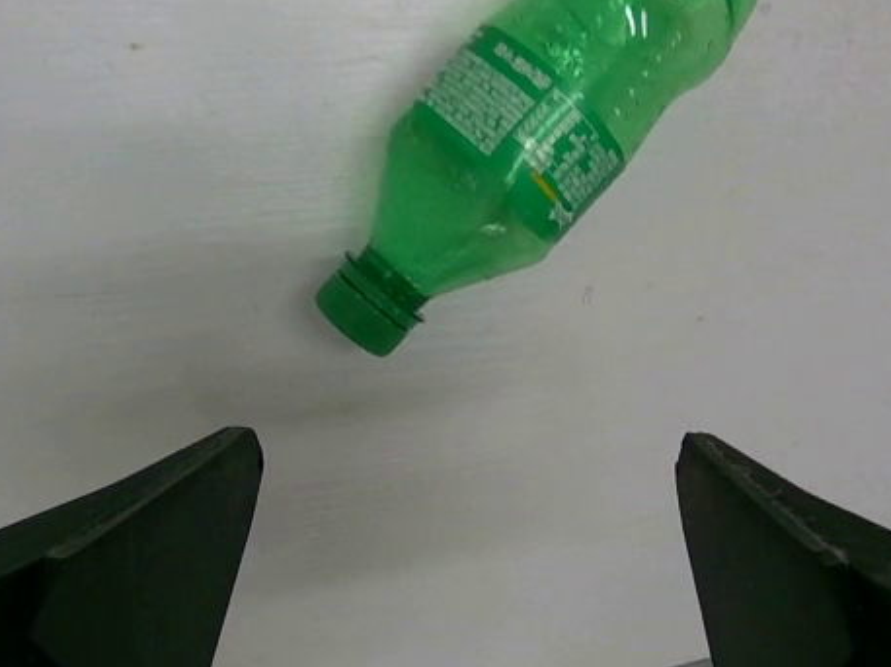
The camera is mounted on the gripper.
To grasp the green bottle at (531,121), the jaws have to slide right.
